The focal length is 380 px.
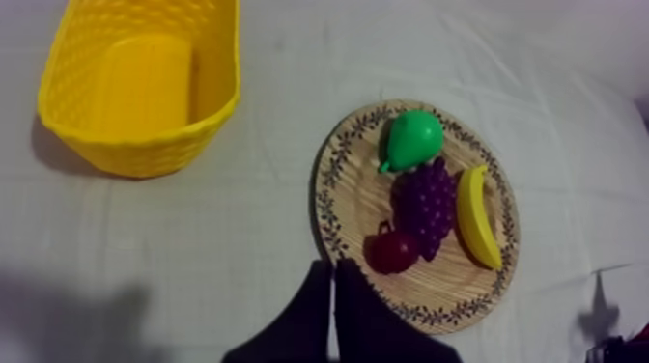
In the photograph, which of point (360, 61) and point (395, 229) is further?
point (360, 61)

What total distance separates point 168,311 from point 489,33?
2.564 ft

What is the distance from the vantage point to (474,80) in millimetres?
622

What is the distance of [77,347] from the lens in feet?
0.944

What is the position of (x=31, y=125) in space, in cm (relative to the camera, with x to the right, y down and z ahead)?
(-34.9, -7.0, 34.0)

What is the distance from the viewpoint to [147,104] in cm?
40.0

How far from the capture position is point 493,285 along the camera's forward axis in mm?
465

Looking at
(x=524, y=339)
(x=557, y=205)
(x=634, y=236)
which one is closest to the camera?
(x=524, y=339)

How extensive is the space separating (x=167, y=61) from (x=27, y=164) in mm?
218

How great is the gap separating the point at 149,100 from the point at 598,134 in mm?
969

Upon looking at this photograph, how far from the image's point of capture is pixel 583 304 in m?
0.534

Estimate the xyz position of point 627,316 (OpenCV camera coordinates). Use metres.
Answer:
(0.666, 0.289, 0.581)

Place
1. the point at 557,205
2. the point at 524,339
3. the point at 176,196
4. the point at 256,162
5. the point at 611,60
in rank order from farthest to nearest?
the point at 611,60 → the point at 557,205 → the point at 524,339 → the point at 256,162 → the point at 176,196

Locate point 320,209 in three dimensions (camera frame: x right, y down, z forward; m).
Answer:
(-0.005, 0.027, 0.421)

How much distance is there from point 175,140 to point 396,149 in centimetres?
27.3

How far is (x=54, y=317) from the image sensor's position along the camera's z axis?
0.289 m

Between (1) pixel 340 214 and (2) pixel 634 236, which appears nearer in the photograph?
(1) pixel 340 214

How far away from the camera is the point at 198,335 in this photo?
1.110 feet

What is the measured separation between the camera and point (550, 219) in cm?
57.0

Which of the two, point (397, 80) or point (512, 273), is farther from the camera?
point (397, 80)

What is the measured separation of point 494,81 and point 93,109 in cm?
66.8

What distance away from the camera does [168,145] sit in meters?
0.295

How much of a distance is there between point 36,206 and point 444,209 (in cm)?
47.0
